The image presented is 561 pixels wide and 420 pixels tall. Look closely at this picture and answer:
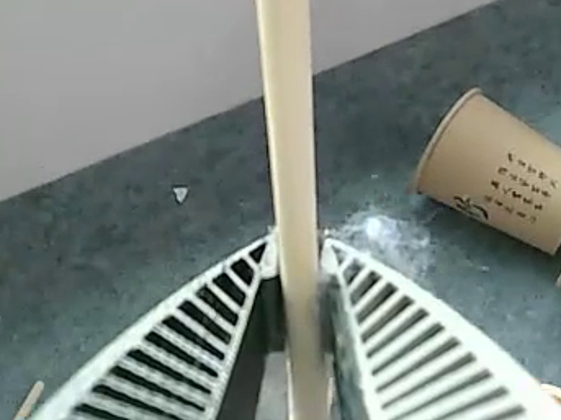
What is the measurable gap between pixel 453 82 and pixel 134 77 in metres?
0.226

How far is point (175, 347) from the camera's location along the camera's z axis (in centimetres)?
10.6

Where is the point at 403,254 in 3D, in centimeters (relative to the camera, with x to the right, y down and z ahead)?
(7.4, 2.6, 44.9)

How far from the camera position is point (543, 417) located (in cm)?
8.6

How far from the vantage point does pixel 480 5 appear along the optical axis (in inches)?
23.66

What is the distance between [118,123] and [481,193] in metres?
0.269

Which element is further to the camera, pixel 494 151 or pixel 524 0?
pixel 524 0

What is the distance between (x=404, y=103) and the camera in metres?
0.514

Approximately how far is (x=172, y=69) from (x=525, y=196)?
0.261 meters

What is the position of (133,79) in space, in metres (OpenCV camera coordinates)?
(-0.103, -0.091, 0.519)

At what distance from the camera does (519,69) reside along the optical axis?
20.75 inches

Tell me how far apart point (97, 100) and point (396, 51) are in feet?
0.717

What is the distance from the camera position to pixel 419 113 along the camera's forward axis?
1.667 ft

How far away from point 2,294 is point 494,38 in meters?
0.381

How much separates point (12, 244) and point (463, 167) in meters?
0.279

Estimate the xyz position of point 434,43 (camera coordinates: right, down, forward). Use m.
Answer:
(0.115, -0.125, 0.544)

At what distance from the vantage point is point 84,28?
1.556ft

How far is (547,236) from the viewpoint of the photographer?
16.40 inches

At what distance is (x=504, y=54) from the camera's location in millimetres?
535
